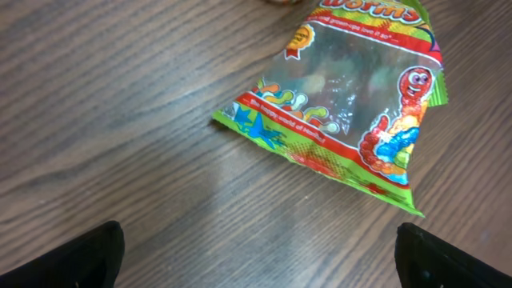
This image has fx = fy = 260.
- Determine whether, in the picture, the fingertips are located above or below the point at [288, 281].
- above
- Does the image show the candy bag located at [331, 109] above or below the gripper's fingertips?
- above
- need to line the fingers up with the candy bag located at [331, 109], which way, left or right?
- right
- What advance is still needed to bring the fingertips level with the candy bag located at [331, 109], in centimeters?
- 7.7 centimeters
